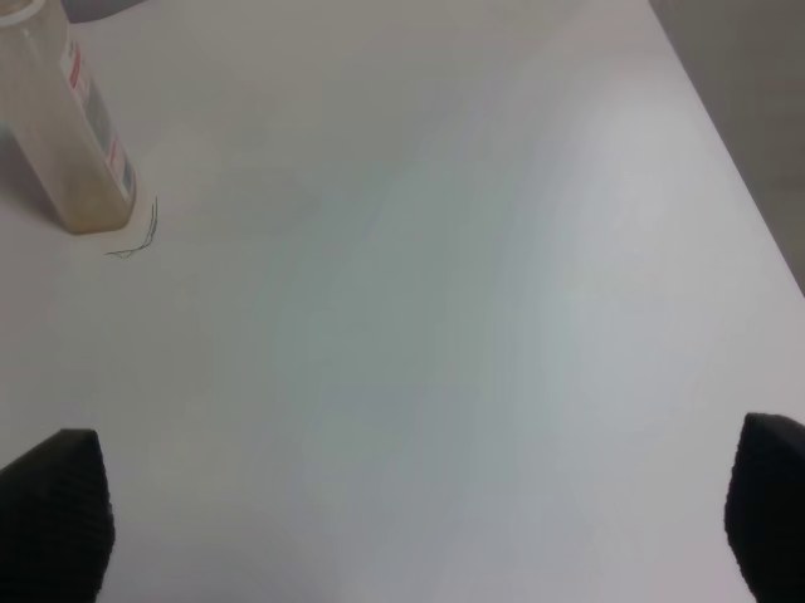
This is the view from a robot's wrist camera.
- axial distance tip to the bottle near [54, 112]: 12.3 in.
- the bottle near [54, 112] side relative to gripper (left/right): Left.
